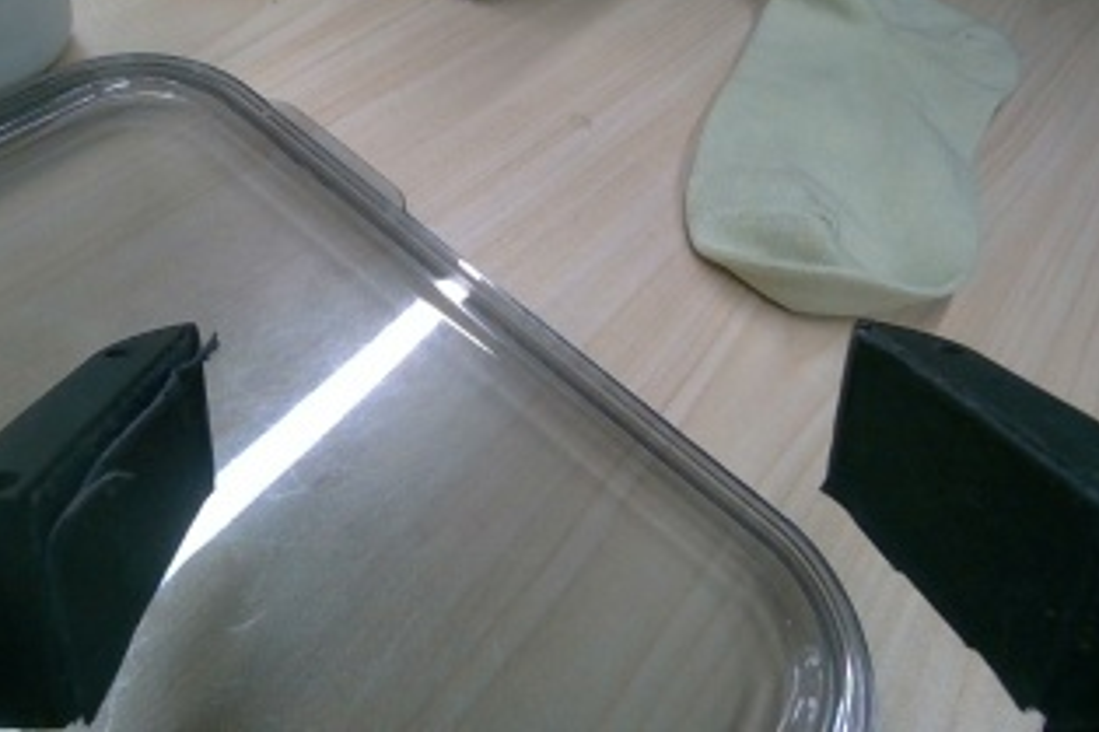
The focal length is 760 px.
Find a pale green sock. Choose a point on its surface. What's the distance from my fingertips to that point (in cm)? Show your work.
Where the fingertips would meet: pixel (518, 355), depth ≈ 11.2 cm
Pale green sock: pixel (831, 208), depth ≈ 20.5 cm
Forward = object depth − fingertip depth = 20.5 − 11.2 = 9.3 cm
Right of the fingertips ≈ 9.4 cm
Down from the fingertips ≈ -3.4 cm
Straight-line distance = √(forward² + right² + down²) = √(9.3² + 9.4² + (-3.4)²) = 13.7 cm
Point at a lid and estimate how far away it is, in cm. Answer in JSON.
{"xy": [477, 558], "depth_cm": 13.3}
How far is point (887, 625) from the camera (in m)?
0.141
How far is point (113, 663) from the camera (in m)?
0.071
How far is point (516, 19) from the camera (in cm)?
22.4
